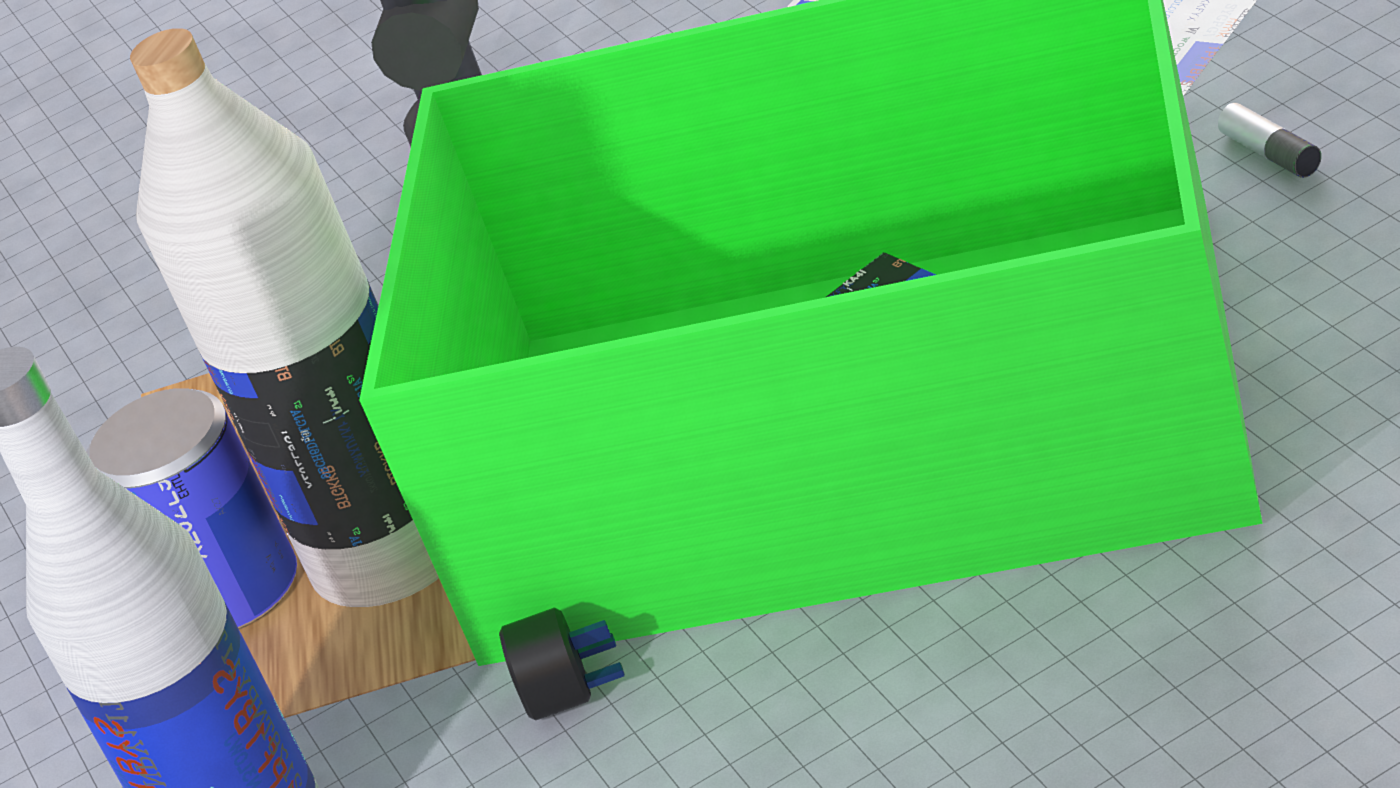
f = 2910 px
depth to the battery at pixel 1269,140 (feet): 5
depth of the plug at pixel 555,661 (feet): 4
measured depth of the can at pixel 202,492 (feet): 5
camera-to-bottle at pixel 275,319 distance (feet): 4
